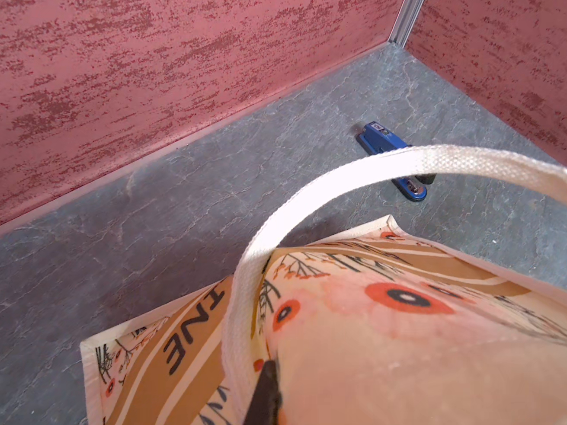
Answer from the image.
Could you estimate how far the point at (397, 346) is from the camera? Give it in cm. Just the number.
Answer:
7.4
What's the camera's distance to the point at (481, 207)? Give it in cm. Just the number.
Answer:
49.5
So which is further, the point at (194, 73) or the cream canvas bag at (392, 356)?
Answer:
point at (194, 73)
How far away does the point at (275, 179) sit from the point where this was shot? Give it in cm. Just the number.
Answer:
47.7
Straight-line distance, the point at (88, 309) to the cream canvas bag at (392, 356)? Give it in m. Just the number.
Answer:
0.391
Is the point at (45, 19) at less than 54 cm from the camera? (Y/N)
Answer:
Y
